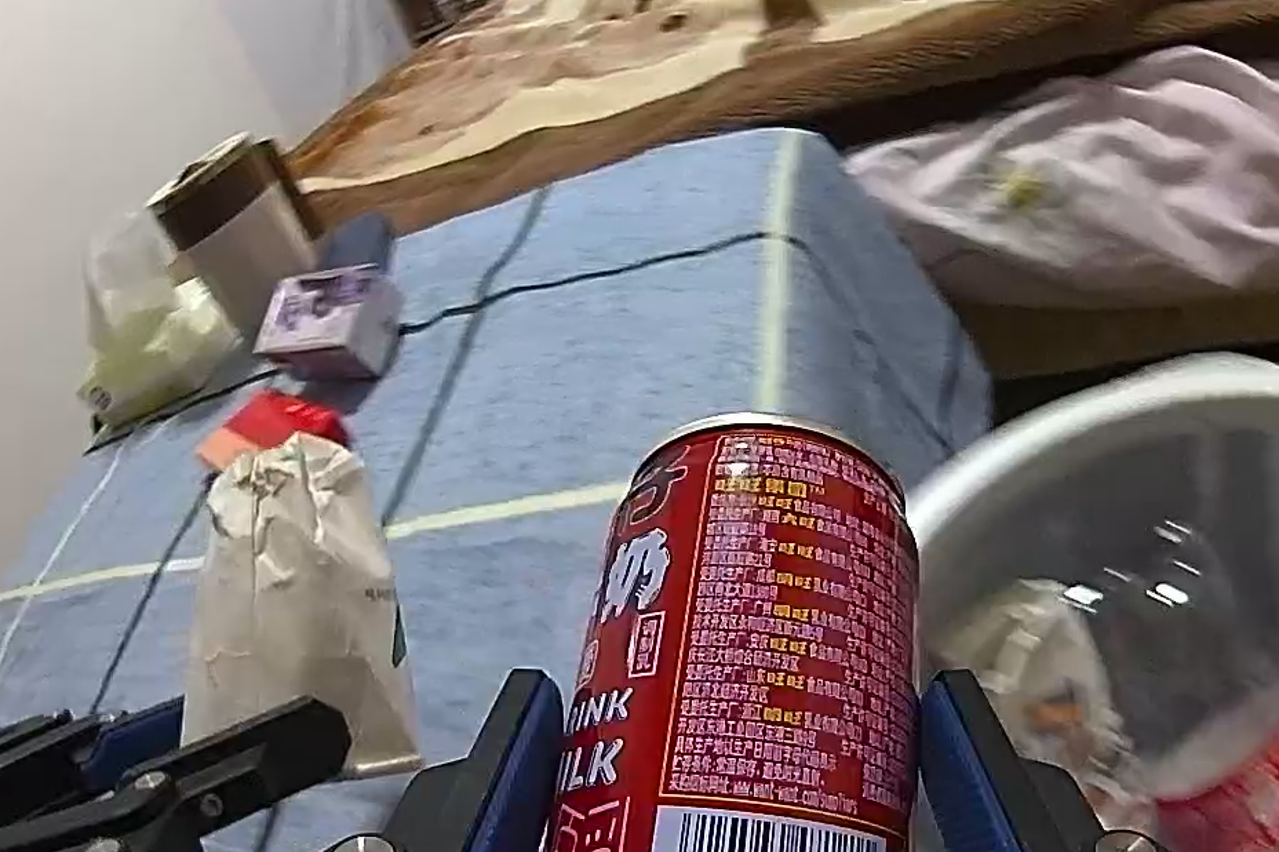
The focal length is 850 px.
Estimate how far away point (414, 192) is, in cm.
77.5
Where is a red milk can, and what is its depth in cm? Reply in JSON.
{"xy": [753, 713], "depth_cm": 9.7}
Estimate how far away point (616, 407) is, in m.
0.323
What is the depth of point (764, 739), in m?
0.095
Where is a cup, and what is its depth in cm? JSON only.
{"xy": [298, 589], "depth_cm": 16.8}
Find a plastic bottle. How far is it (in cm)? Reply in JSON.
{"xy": [1249, 782], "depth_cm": 18.9}
